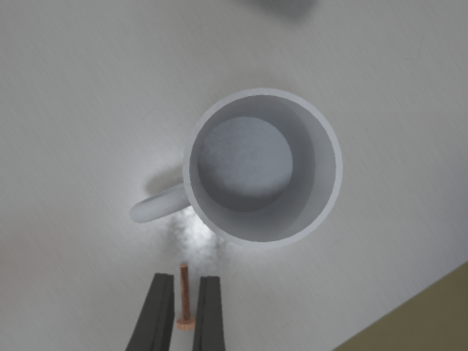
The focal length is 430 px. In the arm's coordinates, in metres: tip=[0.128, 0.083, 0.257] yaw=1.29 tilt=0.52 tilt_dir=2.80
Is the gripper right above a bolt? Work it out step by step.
Bolt: pixel (186, 304)
Spot straight below the gripper: (201, 217)
Gap right in the image ≈ -0.007 m
Gap up in the image ≈ -0.059 m
Image right, in the arm's axes = (cos(yaw), sin(yaw)) = (cos(1.29), sin(1.29)) = (0.277, 0.961)
Image up, in the arm's axes = (-sin(yaw), cos(yaw)) = (-0.961, 0.277)
Move = gap right * image right + gap up * image up = -0.007 * (0.277, 0.961) + (-0.059) * (-0.961, 0.277) = (0.055, -0.023) m
Goal = tip + move = (0.128, 0.083) + (0.055, -0.023) = (0.183, 0.060) m
Length of the move = sqrt(0.055^2 + (-0.023)^2) = 0.060 m
Lined up (within 0.02 m)? 0.060 >= 0.02, so no
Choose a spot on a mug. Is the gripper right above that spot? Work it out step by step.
Mug: pixel (256, 170)
Spot straight below the gripper: (201, 217)
Gap right in the image ≈ 0.037 m
Gap up in the image ≈ 0.035 m
Image right, in the arm's axes = (cos(yaw), sin(yaw)) = (cos(1.29), sin(1.29)) = (0.277, 0.961)
Image up, in the arm's axes = (-sin(yaw), cos(yaw)) = (-0.961, 0.277)
Move = gap right * image right + gap up * image up = 0.037 * (0.277, 0.961) + 0.035 * (-0.961, 0.277) = (-0.023, 0.045) m
Goal = tip + move = (0.128, 0.083) + (-0.023, 0.045) = (0.105, 0.128) m
Length of the move = sqrt((-0.023)^2 + 0.045^2) = 0.051 m
Lined up (within 0.02 m)? 0.051 >= 0.02, so no
